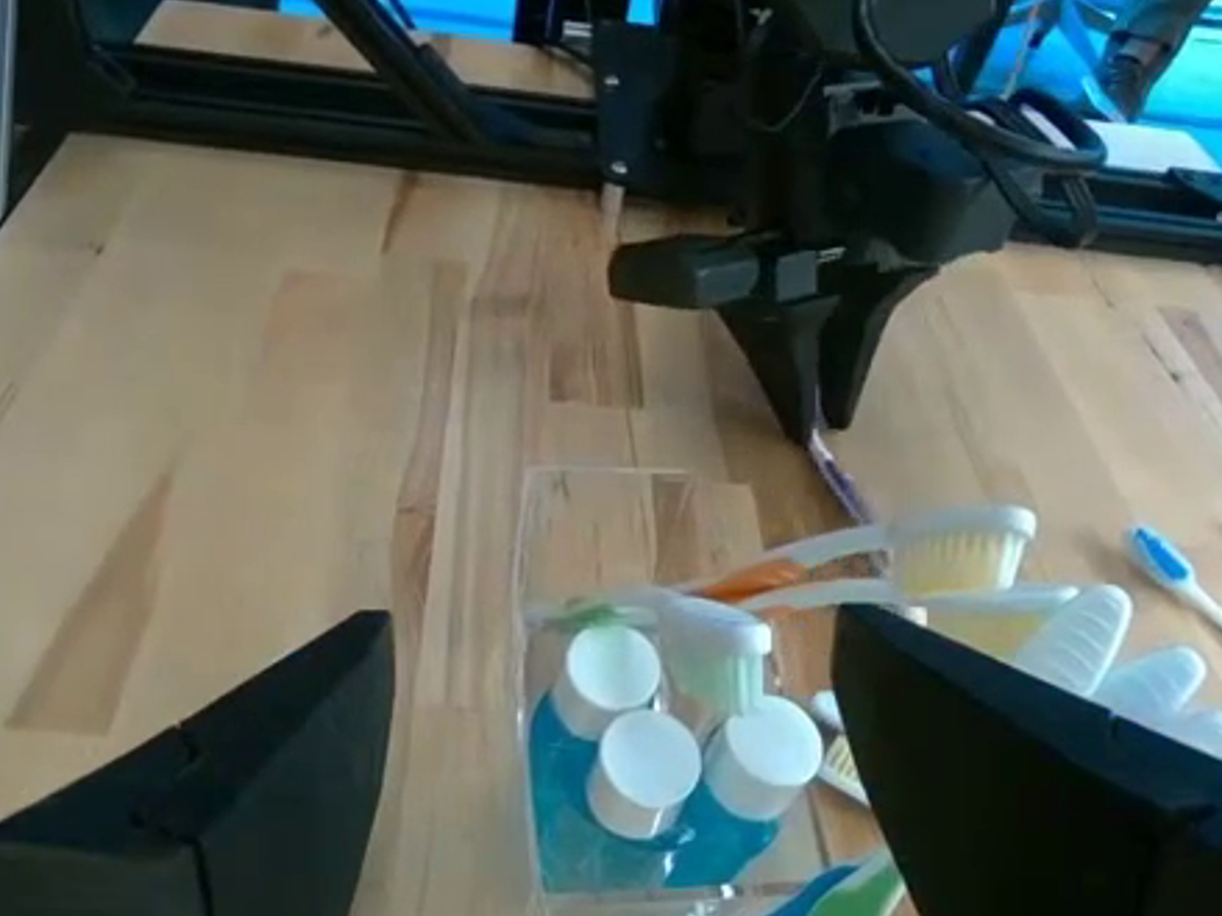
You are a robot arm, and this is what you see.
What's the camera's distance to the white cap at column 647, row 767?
about 195 mm

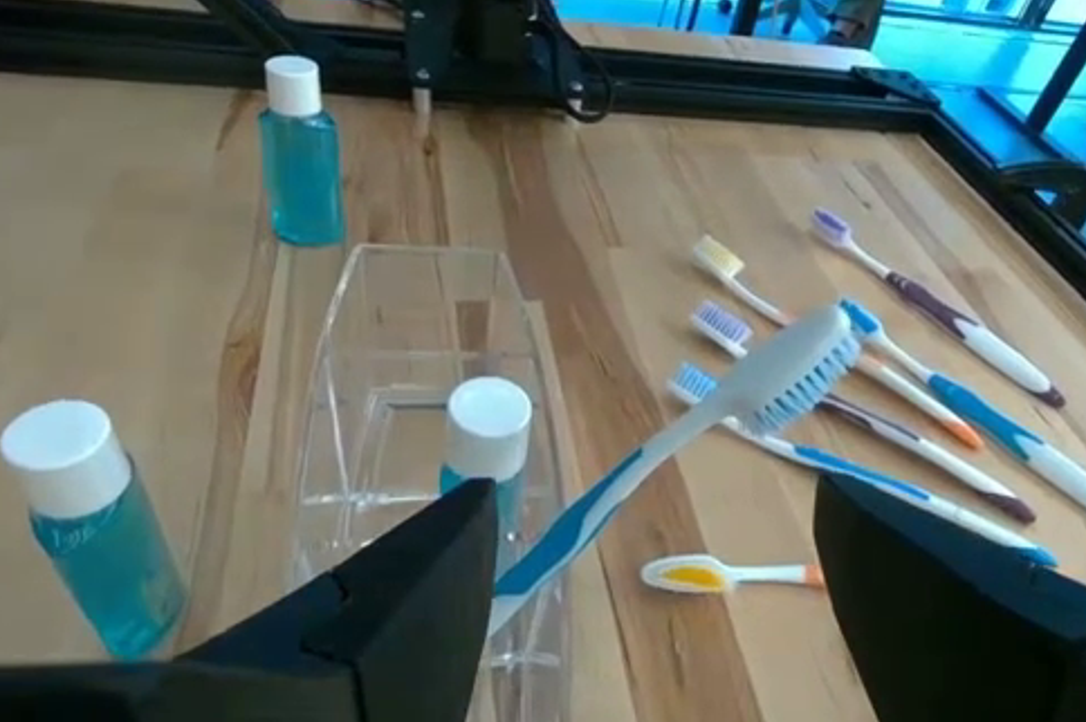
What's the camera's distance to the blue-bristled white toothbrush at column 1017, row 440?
about 352 mm

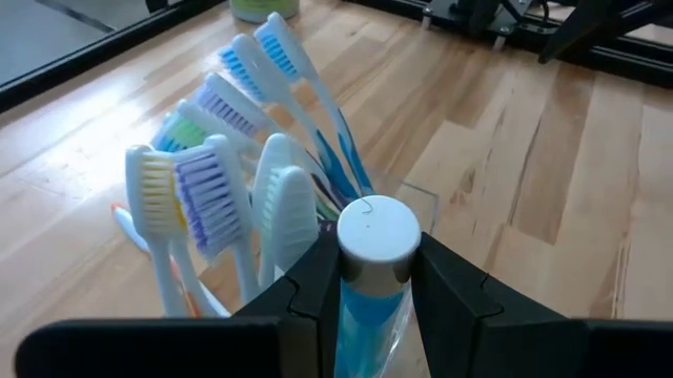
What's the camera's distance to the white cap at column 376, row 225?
about 92 mm

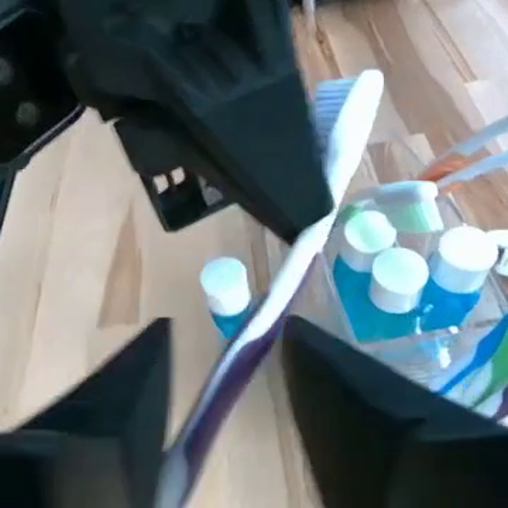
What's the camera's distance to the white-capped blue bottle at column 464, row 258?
about 188 mm

